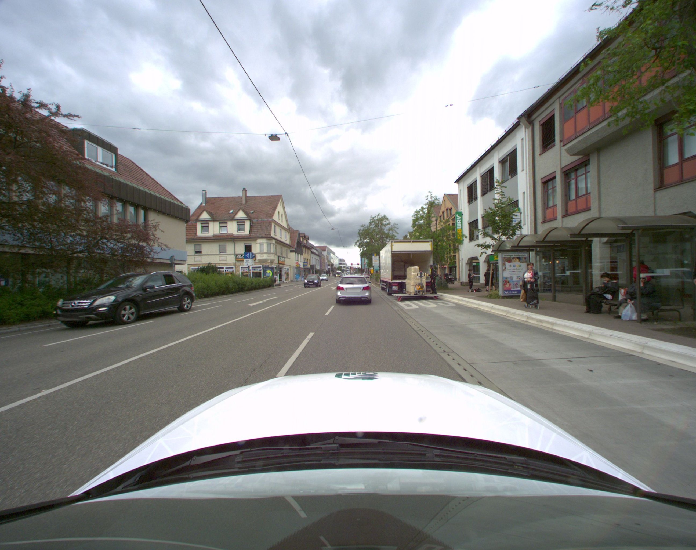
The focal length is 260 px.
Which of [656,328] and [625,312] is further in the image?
[625,312]

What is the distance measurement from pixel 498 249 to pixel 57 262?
18.7m

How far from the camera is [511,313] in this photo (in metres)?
8.28

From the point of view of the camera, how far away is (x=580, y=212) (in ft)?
39.8

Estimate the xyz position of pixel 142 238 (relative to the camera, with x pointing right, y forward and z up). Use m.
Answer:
(-10.51, 13.03, 1.74)

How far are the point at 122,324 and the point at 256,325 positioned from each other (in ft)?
15.6

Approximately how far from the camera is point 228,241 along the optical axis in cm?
3959

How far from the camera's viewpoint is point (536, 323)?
7.06 meters

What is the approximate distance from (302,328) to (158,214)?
70.6 ft

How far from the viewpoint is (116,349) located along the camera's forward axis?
5348mm

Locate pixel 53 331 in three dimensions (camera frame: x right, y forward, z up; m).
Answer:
(-9.15, 7.95, -1.74)

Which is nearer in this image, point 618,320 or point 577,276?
point 618,320

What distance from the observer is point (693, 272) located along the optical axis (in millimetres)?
5928

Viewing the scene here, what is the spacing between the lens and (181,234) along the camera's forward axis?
24.4m

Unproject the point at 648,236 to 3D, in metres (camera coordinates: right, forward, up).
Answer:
(12.76, 11.23, 1.56)

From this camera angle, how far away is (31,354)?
17.0 feet

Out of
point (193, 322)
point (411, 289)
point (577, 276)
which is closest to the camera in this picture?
point (193, 322)

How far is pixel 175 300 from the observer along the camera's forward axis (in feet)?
35.5

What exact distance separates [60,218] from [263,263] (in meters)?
28.3

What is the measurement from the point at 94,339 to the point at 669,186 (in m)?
17.4

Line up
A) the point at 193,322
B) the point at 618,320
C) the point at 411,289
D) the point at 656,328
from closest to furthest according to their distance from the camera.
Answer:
the point at 656,328 < the point at 618,320 < the point at 193,322 < the point at 411,289

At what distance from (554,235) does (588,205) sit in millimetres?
4900

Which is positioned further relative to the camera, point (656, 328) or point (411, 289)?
point (411, 289)
